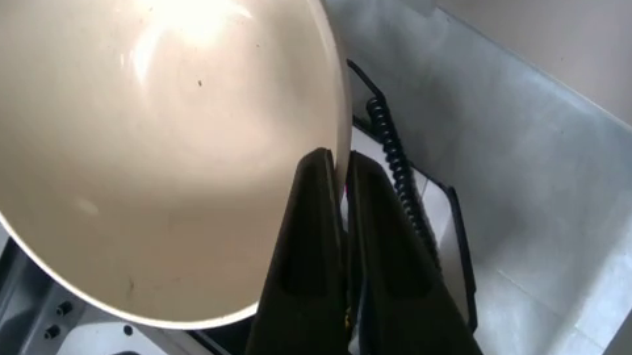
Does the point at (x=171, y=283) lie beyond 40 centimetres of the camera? no
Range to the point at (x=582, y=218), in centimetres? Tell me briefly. The point at (x=582, y=218) appears at a camera distance of 66.8 centimetres.
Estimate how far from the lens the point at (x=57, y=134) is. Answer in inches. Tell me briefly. The point at (x=57, y=134) sits 7.5 inches from the camera.
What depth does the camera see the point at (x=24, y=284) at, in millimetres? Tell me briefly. In this image, the depth of the point at (x=24, y=284) is roughly 318 millimetres.
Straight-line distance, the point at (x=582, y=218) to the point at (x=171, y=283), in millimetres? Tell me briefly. Straight-line distance, the point at (x=582, y=218) to the point at (x=171, y=283): 678 millimetres.
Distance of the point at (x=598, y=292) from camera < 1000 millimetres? yes
